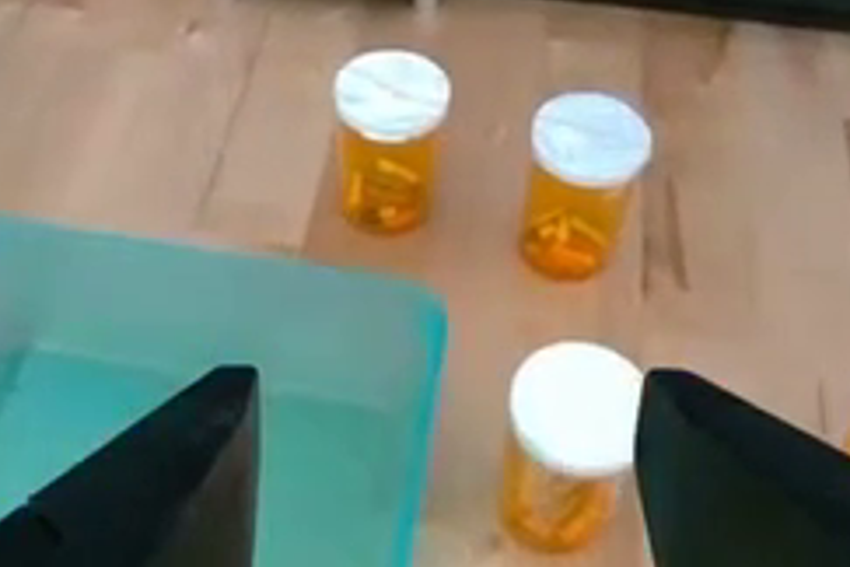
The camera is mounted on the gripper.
I'm about to grab the small bottle at (589, 131). How wide is it (centimetres)?
Answer:
3.8
